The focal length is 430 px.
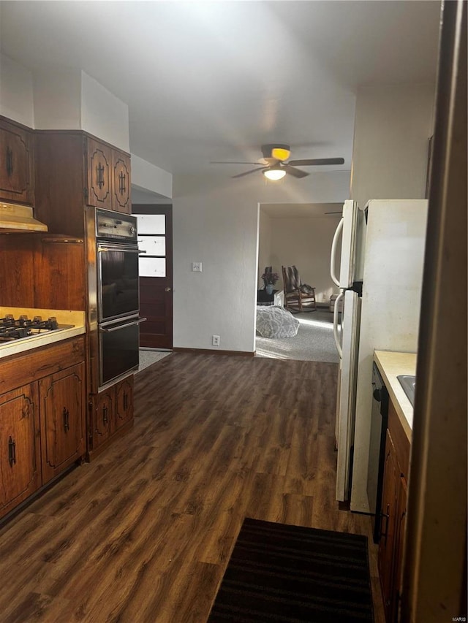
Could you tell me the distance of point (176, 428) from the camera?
355 centimetres

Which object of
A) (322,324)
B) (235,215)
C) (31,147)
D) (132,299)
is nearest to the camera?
(31,147)

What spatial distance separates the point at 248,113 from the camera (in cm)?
338

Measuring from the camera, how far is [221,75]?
8.83 feet

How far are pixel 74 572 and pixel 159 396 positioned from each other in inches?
96.1

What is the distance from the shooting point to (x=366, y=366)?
2.30 metres

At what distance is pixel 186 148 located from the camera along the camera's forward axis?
4496 millimetres

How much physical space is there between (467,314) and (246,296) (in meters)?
5.61

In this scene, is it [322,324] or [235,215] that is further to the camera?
[322,324]

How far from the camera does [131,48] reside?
2373mm

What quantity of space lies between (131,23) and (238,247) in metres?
3.87

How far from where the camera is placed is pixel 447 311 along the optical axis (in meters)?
0.35

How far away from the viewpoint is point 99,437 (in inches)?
119

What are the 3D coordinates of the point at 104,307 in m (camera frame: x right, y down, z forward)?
(-0.88, -0.03, 2.92)

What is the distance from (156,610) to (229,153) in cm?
417

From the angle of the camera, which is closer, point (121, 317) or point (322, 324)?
point (121, 317)

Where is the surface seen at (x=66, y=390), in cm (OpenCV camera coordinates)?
(-104, 49, 266)

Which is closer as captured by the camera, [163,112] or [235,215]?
[163,112]

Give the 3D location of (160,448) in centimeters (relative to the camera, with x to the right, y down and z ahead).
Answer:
(-54, 101, 318)

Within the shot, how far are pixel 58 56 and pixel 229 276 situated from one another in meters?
3.74

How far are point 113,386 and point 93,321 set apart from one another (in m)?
0.61

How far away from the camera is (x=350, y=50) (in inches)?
92.6

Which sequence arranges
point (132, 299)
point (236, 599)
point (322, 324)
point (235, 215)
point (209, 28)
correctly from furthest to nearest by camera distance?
point (322, 324)
point (235, 215)
point (132, 299)
point (209, 28)
point (236, 599)
